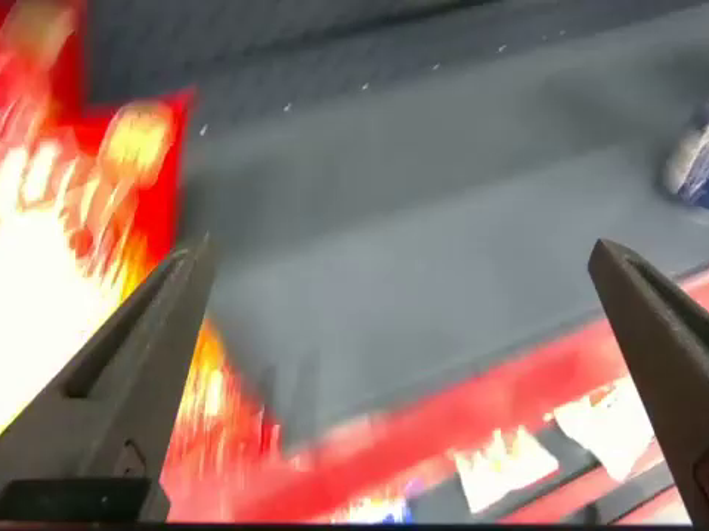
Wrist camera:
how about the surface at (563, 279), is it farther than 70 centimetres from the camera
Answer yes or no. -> no
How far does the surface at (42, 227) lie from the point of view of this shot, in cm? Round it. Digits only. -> 21
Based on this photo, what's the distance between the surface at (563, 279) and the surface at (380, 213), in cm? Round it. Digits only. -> 13
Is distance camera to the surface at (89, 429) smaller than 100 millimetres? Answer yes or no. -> yes
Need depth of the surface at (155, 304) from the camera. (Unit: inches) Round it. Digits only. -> 4
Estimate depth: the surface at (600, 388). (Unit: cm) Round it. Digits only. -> 27
